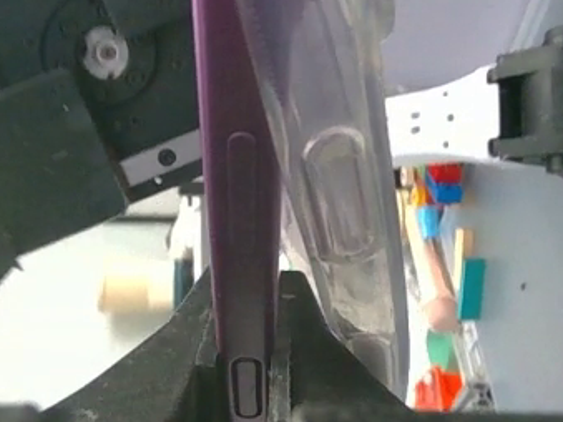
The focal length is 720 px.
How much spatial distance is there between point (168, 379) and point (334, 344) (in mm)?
23

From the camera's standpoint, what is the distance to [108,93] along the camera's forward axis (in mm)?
235

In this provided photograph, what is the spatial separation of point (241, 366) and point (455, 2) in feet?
2.370

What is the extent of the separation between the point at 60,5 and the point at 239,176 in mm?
167

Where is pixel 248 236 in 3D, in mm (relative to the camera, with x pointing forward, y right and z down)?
(91, -4, 3)

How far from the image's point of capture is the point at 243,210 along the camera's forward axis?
0.089 meters

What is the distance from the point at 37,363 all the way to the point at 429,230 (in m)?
2.418

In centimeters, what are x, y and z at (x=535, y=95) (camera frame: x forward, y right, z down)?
(43.1, 15.3, -7.0)

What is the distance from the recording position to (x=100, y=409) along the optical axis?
0.243 ft

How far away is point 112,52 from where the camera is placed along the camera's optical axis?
23.2cm

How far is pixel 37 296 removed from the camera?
3.204 metres

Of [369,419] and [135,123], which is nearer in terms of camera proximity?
[369,419]

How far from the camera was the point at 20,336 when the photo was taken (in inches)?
121.10

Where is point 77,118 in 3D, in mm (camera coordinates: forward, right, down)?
(229, -65, -29)

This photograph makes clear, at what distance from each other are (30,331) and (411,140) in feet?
9.504

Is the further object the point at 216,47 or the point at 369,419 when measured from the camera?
the point at 216,47

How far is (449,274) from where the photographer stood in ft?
3.172

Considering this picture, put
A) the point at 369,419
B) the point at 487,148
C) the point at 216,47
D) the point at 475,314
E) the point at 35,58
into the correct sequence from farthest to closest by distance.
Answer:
the point at 475,314 → the point at 487,148 → the point at 35,58 → the point at 216,47 → the point at 369,419

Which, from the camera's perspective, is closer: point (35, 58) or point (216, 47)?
point (216, 47)

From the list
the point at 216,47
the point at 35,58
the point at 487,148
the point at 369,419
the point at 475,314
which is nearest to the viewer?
the point at 369,419

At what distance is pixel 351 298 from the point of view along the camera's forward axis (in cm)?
10.9

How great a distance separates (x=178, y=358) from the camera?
0.306ft

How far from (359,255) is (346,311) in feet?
0.035
